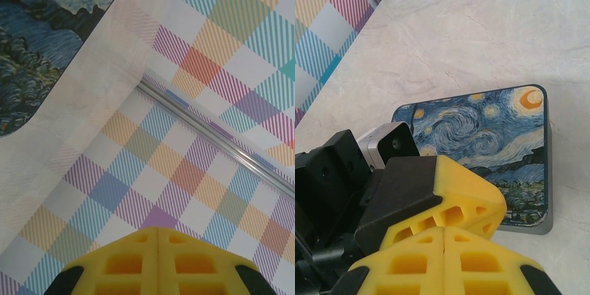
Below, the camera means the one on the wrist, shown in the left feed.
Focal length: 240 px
**quick q: the metal rail at column 239, row 153 under 1.9 meters from the cam? Reply YES or NO.**
YES.

**quick q: the tin at column 12, row 55 under 0.1 meters from the cam? Reply YES or NO.**
YES.

**quick q: pixel column 91, row 110 under 0.31 meters from the cam? Reply YES or NO.**
NO.

